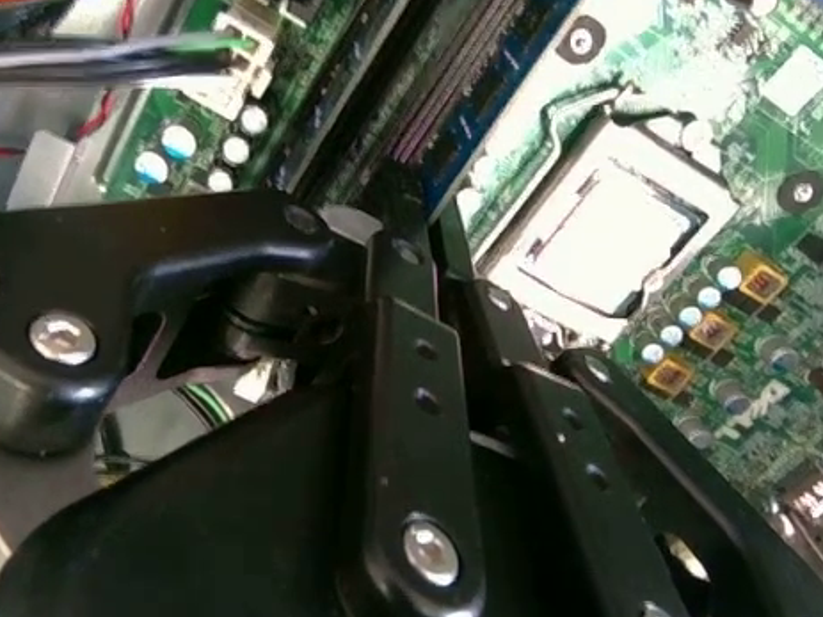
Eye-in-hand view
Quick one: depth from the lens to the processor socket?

Looks like 7.0in.

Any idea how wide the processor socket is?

2.1in or so.

